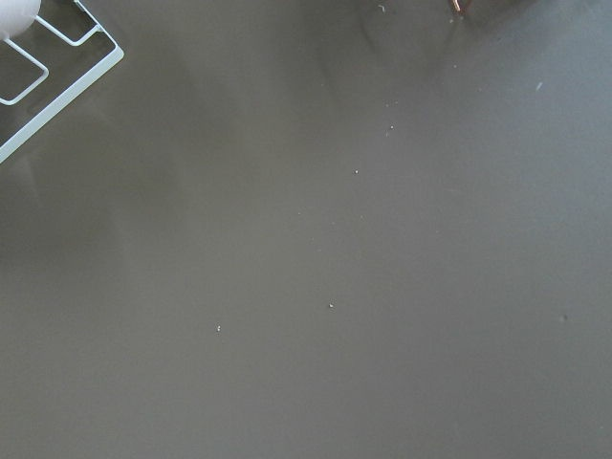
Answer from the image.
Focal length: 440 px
If I'm looking through this camera, how far away is pixel [3, 59]?
A: 6.6 inches
B: 14.4 inches
B: 14.4 inches
Please tell me the depth of pixel [20, 226] as seen from the camera.
A: 27.3 inches
B: 14.3 inches
B: 14.3 inches
How far is pixel [20, 226] located from pixel [158, 114]?
A: 5.7 inches
B: 8.4 inches
C: 12.4 inches
A: 5.7 inches
How far does the camera sit from pixel [345, 142]?
A: 5.6 inches
B: 9.1 inches
C: 14.7 inches
C: 14.7 inches
Judging from the image, how far is pixel [169, 262] from pixel [177, 434]?
A: 2.4 inches
B: 5.3 inches
C: 3.6 inches
B: 5.3 inches
How much distance separates the camera from pixel [158, 114]?
A: 31.8 inches
B: 69.1 inches
C: 14.6 inches
C: 14.6 inches
